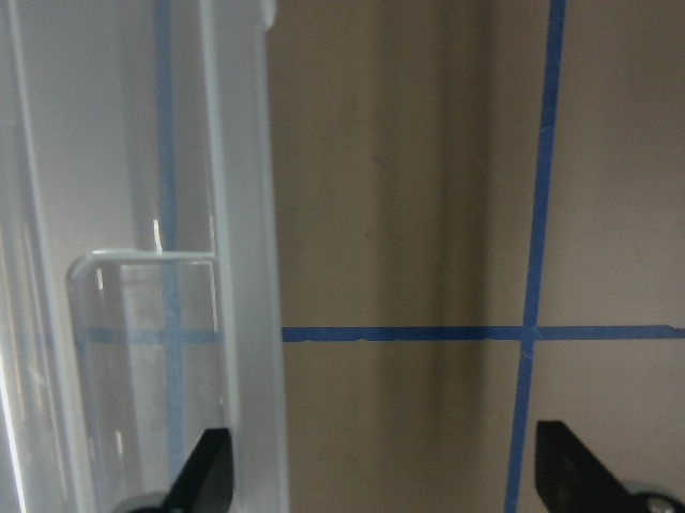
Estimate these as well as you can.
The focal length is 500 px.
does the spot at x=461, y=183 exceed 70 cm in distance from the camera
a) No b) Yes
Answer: a)
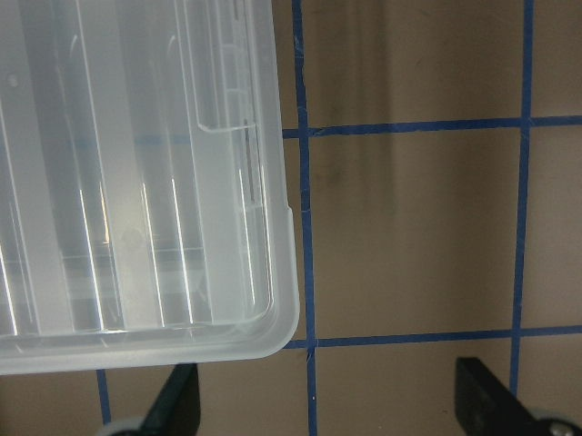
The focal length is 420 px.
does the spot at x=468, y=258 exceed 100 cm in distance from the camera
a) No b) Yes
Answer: a)
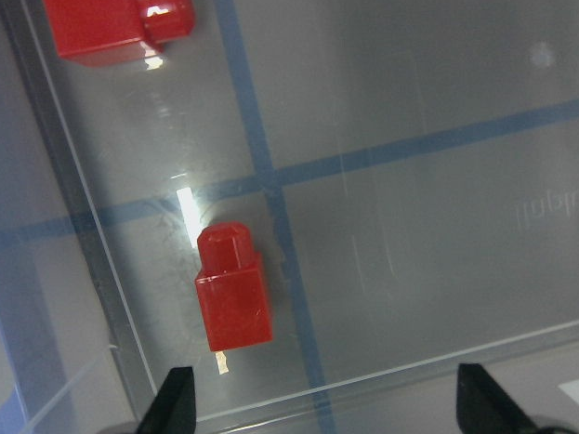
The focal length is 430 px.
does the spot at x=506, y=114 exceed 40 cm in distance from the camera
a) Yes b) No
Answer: b)
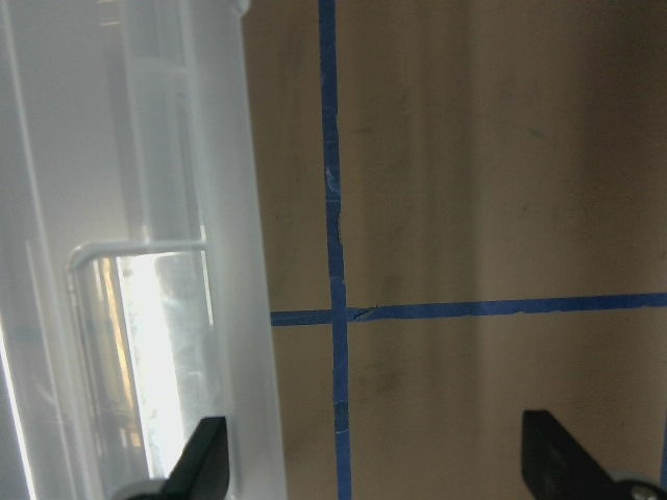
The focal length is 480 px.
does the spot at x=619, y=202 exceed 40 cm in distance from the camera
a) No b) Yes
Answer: a)
